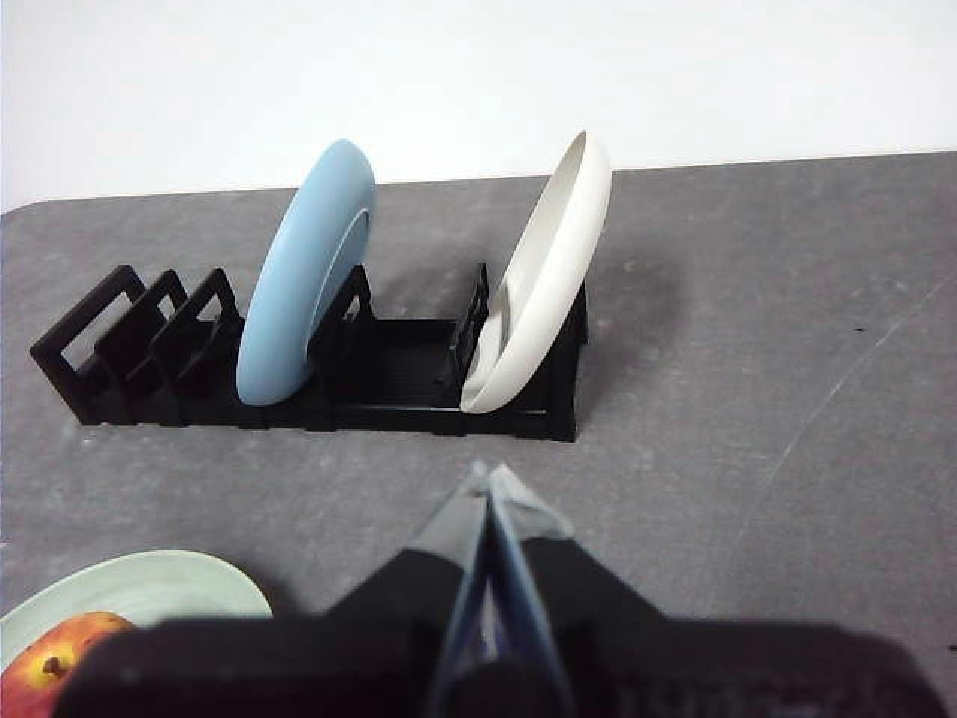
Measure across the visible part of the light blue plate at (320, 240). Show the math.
Real span ≈ 18.2 cm
Edge pixels: (248, 403), (362, 152)
Apparent span = sqrt((362 - 248)^2 + (403 - 152)^2) = 276 px
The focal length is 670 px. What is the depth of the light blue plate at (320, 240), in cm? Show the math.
Depth = focal length * real span / apparent span = 670 * 18.2 / 276 = 44.2 cm
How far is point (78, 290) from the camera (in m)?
0.72
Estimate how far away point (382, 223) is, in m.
0.74
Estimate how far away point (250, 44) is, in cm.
75.9
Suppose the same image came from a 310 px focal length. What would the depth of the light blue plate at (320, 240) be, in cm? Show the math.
Depth = focal length * real span / apparent span = 310 * 18.2 / 276 = 20.4 cm
